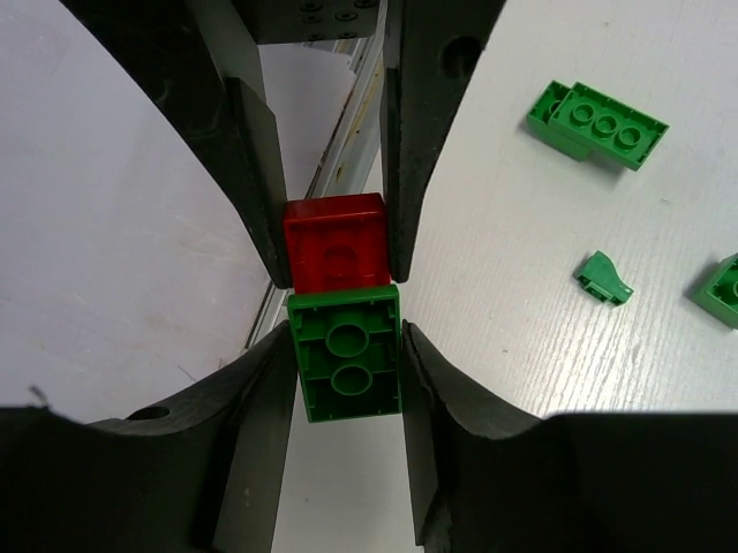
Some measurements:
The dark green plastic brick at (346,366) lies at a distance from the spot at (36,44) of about 53.9 cm.
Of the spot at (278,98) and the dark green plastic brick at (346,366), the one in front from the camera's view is the dark green plastic brick at (346,366).
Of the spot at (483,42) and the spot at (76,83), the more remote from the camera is the spot at (76,83).
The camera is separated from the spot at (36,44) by 46.1 cm.
